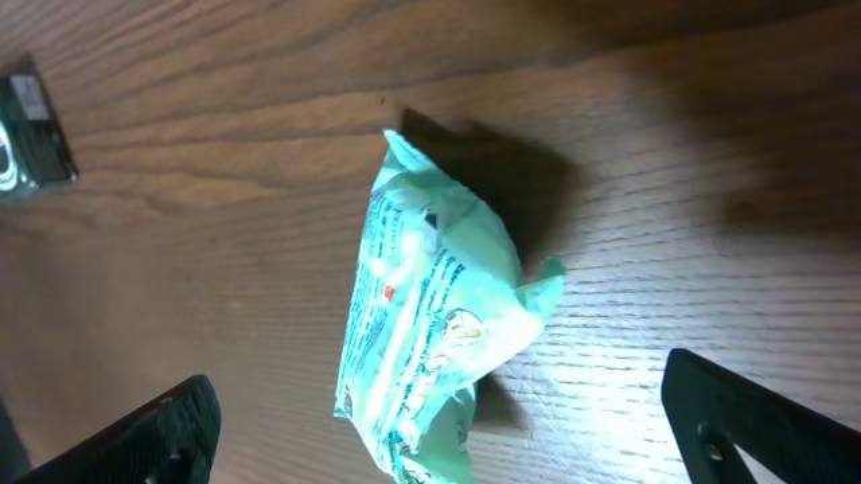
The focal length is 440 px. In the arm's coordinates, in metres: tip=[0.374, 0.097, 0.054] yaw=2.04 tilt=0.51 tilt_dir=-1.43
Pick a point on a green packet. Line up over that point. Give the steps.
Green packet: pixel (447, 311)
Going straight down, the gripper lands at: (476, 341)
Gap right in the image ≈ -0.008 m
Gap up in the image ≈ 0.007 m
Image right, in the arm's axes = (cos(yaw), sin(yaw)) = (cos(2.04), sin(2.04)) = (-0.452, 0.892)
Image up, in the arm's axes = (-sin(yaw), cos(yaw)) = (-0.892, -0.452)
Move = gap right × image right + gap up × image up = -0.008 × (-0.452, 0.892) + 0.007 × (-0.892, -0.452) = (-0.003, -0.010) m
Goal = tip + move = (0.374, 0.097) + (-0.003, -0.010) = (0.371, 0.087) m
Distance to move = √((-0.003)² + (-0.010)²) = 0.010 m
Lined up before the move (within 0.02 m)? 0.010 < 0.02, so yes
